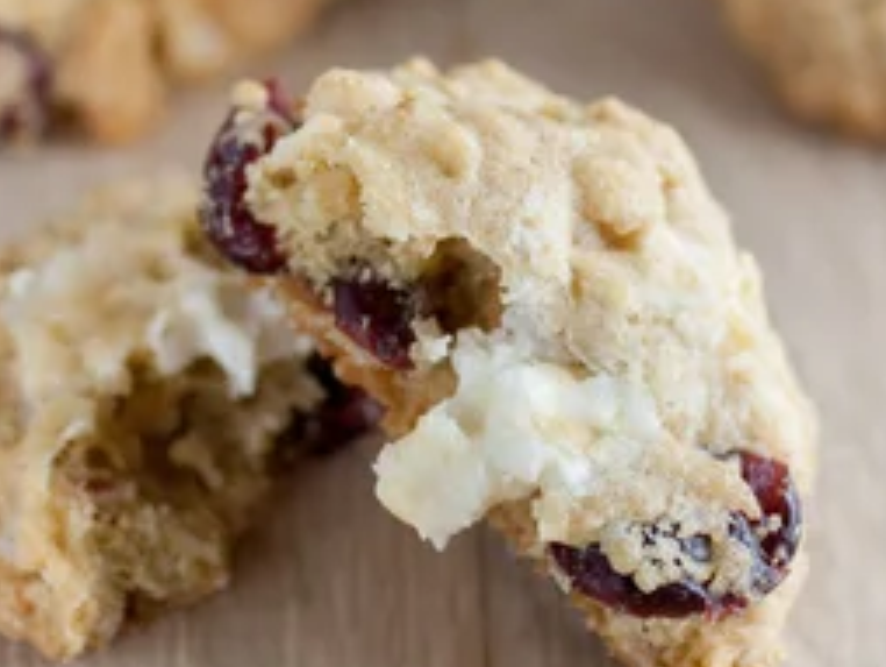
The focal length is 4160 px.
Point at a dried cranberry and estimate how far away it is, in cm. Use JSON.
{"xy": [699, 550], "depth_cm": 31.2}
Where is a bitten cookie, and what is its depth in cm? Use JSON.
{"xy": [545, 347], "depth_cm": 31.6}
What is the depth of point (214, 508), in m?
0.34
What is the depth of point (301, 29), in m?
0.39
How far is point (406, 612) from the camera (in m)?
0.33
